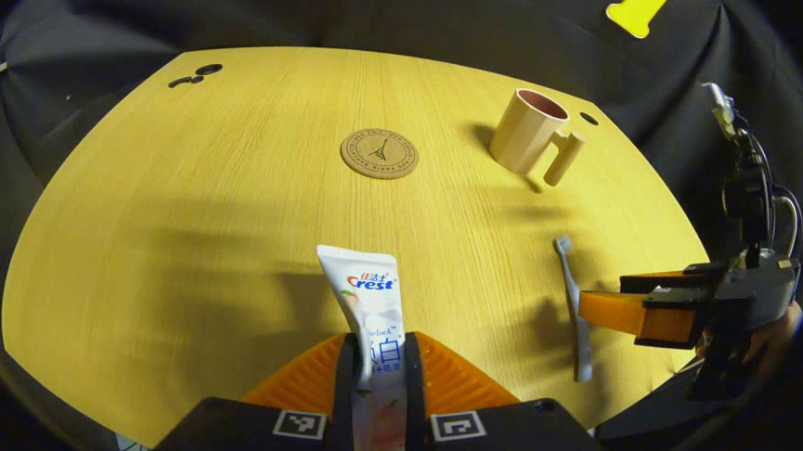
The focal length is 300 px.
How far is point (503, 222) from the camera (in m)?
0.310
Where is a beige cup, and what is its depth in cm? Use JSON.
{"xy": [535, 118], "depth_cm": 30.4}
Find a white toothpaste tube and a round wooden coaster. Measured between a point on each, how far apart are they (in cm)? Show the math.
White toothpaste tube: at (361, 273), depth ~ 14.3 cm
Round wooden coaster: at (378, 152), depth ~ 34.0 cm
Gap in the image plane ~ 11.0 cm
Depth gap = 34.0 - 14.3 = 19.7 cm
Distance = sqrt(gap in the image plane**2 + depth gap**2) = sqrt(11.0**2 + 19.7**2) = 22.6 cm
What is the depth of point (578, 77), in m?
0.566
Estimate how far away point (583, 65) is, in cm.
52.9
